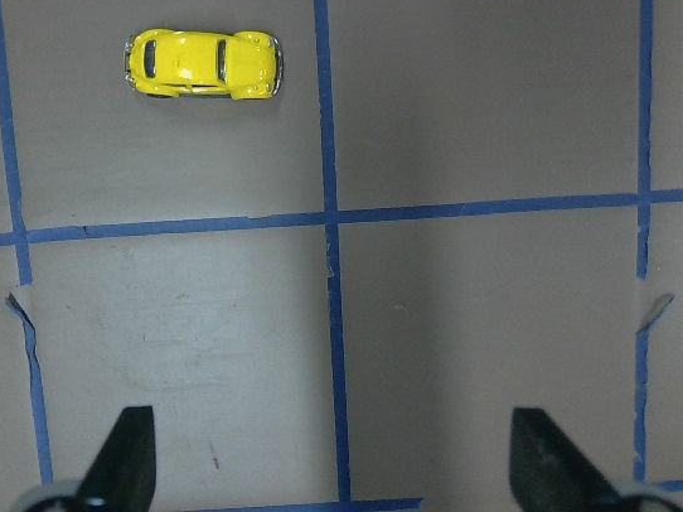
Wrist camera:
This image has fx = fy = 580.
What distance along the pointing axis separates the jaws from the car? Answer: Around 26.8 cm
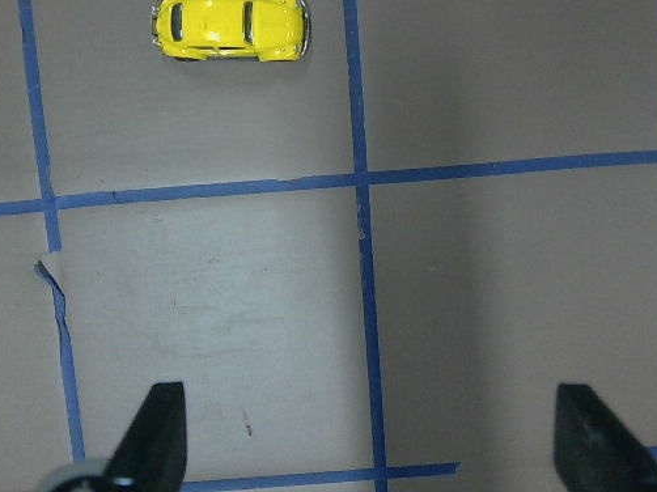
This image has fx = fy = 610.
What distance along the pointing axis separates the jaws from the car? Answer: Around 28.3 cm
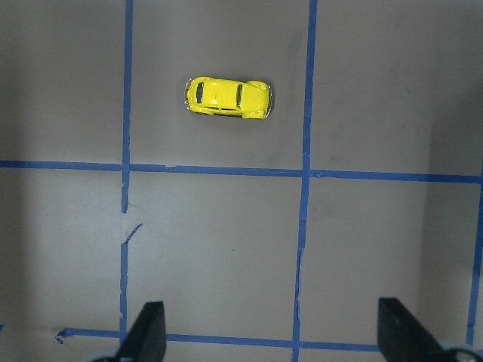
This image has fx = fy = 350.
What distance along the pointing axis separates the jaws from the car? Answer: Around 29.0 cm
